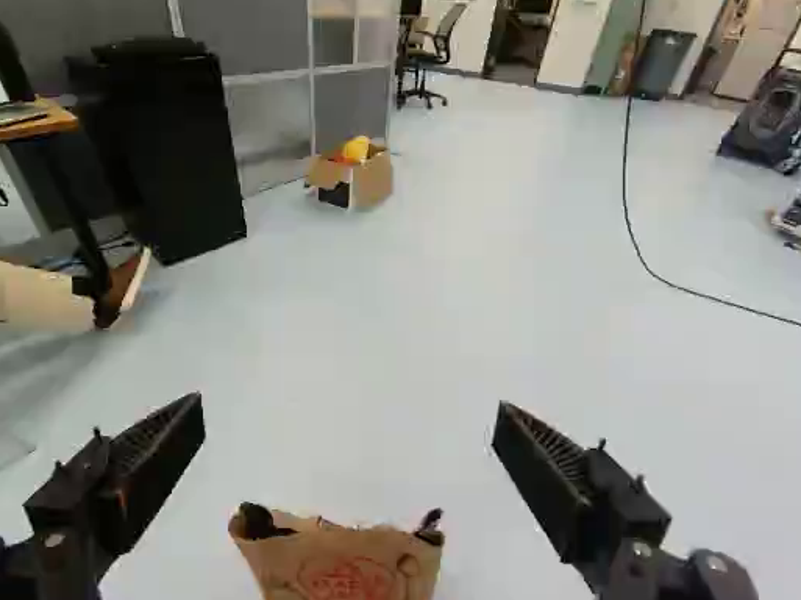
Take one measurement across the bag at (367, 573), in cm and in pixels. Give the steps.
True span ≈ 31.8 cm
Endpoints: (250, 570), (437, 576)
Apparent span = √((437 - 250)² + (576 - 570)²) = 187 px
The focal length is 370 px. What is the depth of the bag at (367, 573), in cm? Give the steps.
Depth = focal length × true span / apparent span = 370 × 31.8 / 187 = 62.9 cm
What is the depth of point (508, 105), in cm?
495.2
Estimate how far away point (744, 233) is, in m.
2.295
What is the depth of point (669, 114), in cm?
498.1
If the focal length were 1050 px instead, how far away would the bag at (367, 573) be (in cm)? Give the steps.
Depth = focal length × true span / apparent span = 1050 × 31.8 / 187 = 178.6 cm
